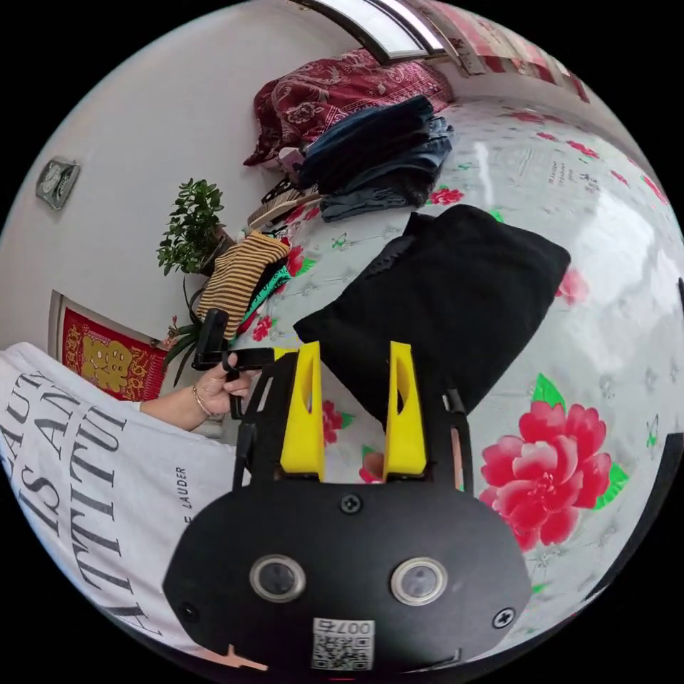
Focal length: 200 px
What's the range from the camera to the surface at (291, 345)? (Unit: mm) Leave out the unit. 429
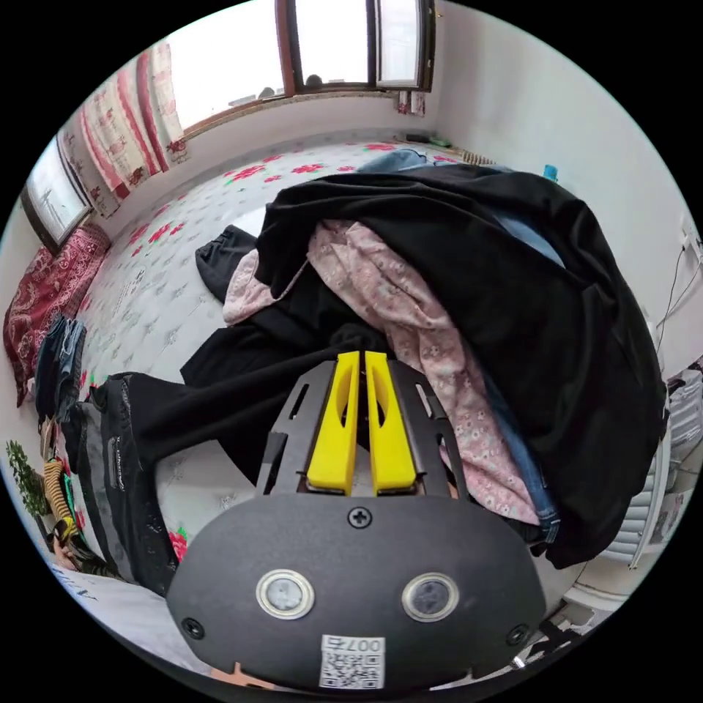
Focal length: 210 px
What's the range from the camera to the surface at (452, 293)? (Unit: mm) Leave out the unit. 193
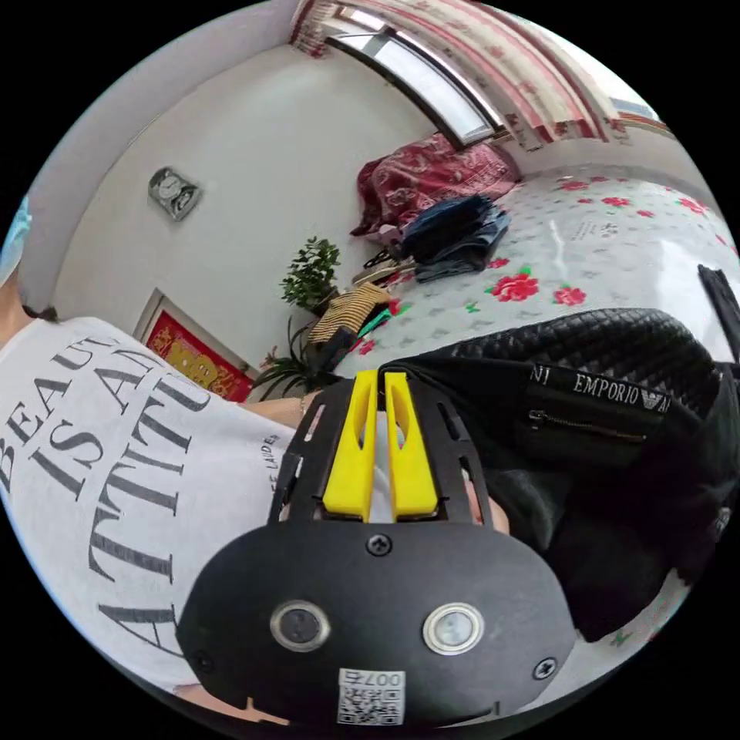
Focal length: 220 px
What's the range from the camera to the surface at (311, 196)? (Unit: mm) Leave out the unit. 1212
